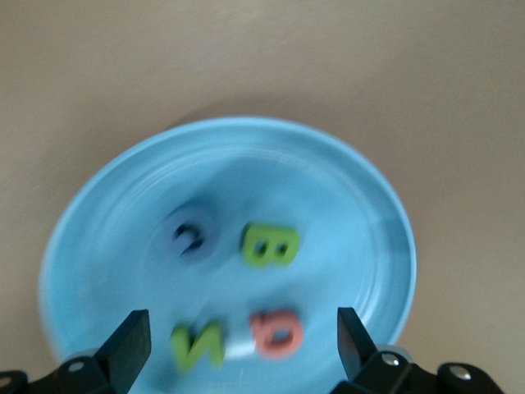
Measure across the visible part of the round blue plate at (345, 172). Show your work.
Actual size ≈ 18.8 cm
Edges: (44, 255), (415, 255)
Size in pixels = 415 − 44 = 371 px
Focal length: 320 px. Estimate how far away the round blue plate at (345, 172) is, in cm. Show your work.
Distance from the camera = focal length × actual size ÷ size in pixels = 320 × 18.8 ÷ 371 = 16.2 cm
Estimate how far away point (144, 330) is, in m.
0.142
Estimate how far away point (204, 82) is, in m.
0.158
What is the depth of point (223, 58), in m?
0.155
